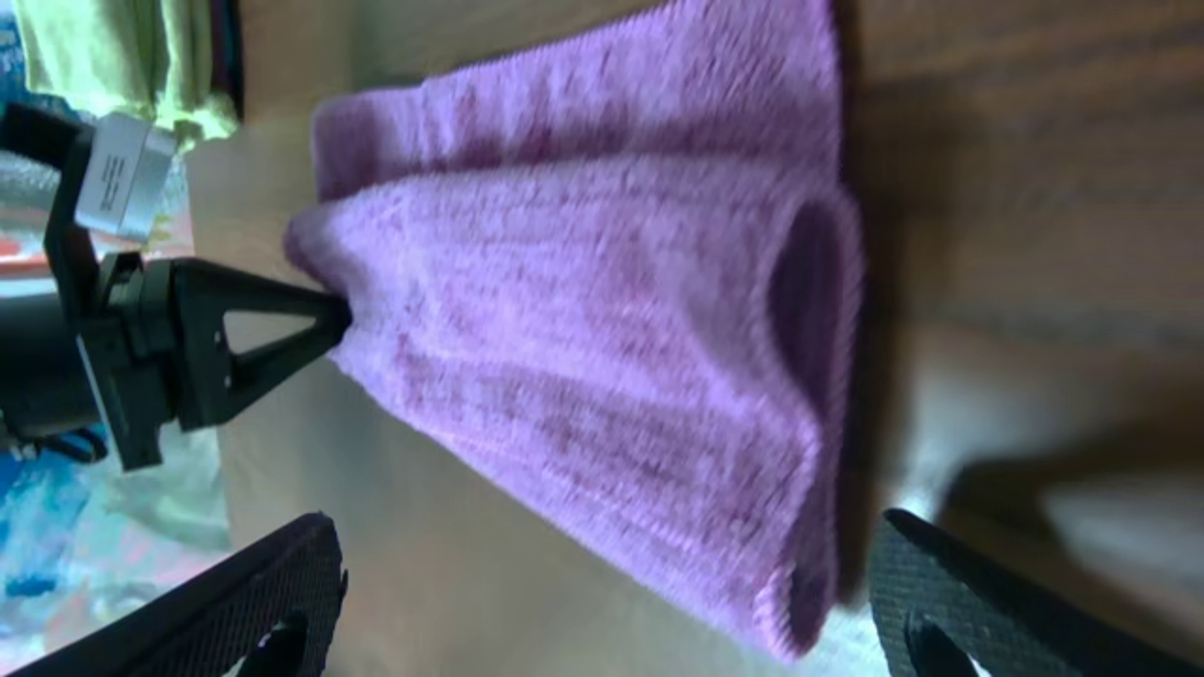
To approach the green cloth @ (119, 53), should a gripper at the image's centre head left or right in the picture? Answer in JSON.

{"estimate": "left"}

A puck slides from the green cloth @ (119, 53) horizontally toward the right border of the image. Will it go over the image's central vertical line? Answer in JSON.

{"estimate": "yes"}

The white tag @ (132, 147) would fall on which page of a book spread, right or left, if the image is printed mirrored? Answer in JSON.

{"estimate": "right"}

